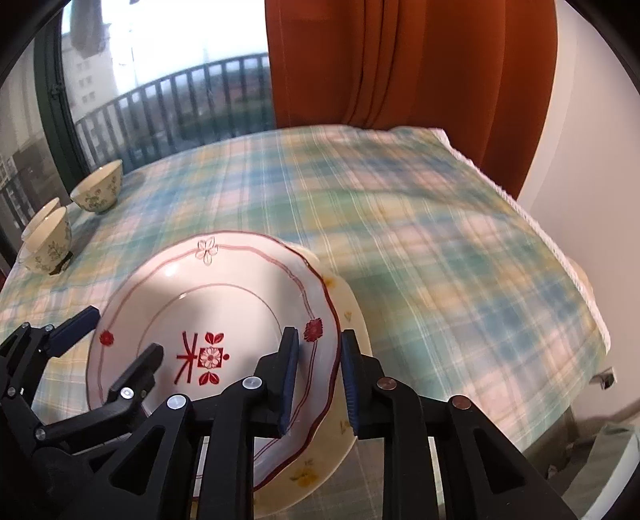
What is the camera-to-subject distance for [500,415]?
0.422ft

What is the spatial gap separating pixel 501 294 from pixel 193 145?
0.773 m

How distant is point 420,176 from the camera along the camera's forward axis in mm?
360

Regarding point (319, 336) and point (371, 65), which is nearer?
point (319, 336)

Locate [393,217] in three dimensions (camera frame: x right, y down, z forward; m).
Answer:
(0.089, -0.064, 0.278)

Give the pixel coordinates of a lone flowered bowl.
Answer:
(98, 192)

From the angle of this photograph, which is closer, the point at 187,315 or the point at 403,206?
the point at 187,315

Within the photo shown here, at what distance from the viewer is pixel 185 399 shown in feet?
0.214

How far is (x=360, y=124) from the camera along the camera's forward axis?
1.535ft

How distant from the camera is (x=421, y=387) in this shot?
155mm

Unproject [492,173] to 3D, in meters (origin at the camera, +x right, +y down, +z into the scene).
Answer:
(0.487, -0.273, 0.518)

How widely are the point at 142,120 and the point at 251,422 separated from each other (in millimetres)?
781

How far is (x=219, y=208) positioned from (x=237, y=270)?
0.574 feet

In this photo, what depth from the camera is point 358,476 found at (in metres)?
0.118

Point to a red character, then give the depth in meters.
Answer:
(205, 358), 0.146 meters

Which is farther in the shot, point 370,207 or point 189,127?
point 189,127

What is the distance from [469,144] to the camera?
46.2cm

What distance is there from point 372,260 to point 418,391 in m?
0.130

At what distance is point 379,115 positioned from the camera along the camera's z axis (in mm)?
449
